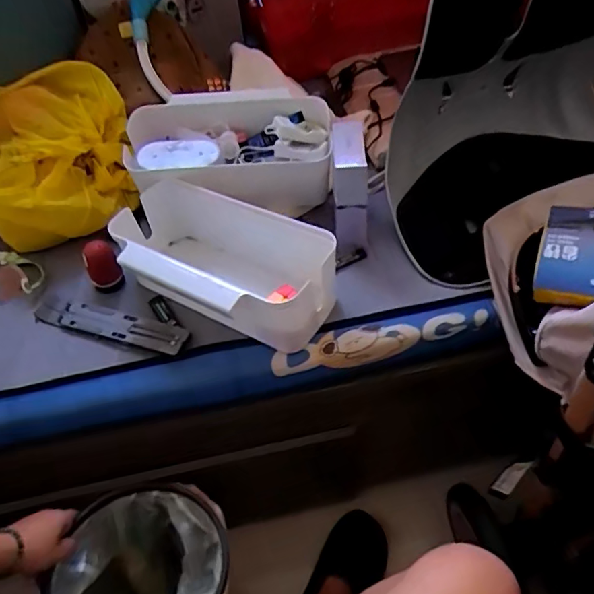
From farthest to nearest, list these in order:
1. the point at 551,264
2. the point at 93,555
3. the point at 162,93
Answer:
the point at 162,93, the point at 93,555, the point at 551,264

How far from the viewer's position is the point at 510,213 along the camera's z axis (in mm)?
792

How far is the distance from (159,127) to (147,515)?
2.027ft

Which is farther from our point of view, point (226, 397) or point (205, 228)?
point (205, 228)

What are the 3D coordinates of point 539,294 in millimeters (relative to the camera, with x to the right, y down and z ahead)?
(298, -3, 655)

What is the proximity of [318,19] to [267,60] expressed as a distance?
0.150 m

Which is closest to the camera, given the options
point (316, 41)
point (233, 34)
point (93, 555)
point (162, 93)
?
point (93, 555)

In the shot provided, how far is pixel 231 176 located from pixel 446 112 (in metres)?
0.437

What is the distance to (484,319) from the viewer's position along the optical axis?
0.769 m

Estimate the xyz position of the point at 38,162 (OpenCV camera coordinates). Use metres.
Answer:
(-0.424, -0.220, 0.875)

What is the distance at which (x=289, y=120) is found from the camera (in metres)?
0.898

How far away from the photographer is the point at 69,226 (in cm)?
87.7

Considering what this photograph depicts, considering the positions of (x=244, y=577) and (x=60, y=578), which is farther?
(x=244, y=577)

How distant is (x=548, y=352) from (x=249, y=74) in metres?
0.833

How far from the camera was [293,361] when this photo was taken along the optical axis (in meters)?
0.752

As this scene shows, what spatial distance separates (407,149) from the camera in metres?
0.997

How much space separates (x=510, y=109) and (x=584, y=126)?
0.142 metres

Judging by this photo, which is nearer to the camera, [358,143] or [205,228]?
[358,143]

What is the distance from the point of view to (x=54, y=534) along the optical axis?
2.203 ft

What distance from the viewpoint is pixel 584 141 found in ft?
3.235

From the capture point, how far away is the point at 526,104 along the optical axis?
1005 mm

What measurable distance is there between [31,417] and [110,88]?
57.2cm

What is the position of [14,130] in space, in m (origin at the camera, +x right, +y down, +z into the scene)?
(-0.485, -0.286, 0.916)
